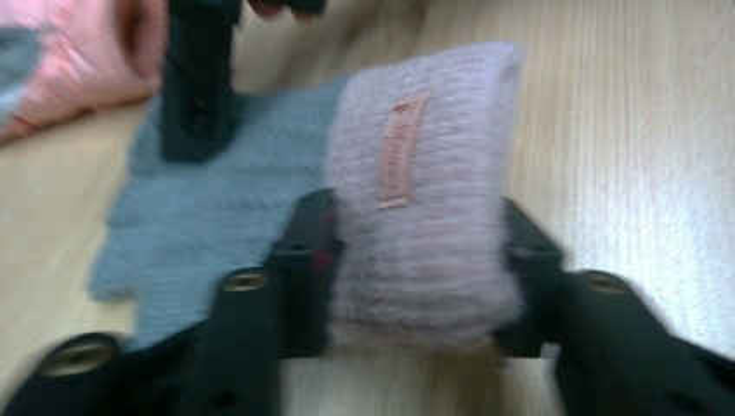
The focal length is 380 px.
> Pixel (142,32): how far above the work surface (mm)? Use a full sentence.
Pixel (142,32) is 28 millimetres above the work surface.
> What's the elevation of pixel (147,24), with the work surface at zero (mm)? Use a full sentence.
Pixel (147,24) is 27 millimetres above the work surface.
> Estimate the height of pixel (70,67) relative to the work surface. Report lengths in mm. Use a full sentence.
Pixel (70,67) is 35 millimetres above the work surface.
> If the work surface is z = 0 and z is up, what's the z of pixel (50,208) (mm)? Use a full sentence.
Relative to the work surface, the height of pixel (50,208) is 0 millimetres.
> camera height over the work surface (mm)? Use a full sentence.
The lens's height over the work surface is 113 millimetres.
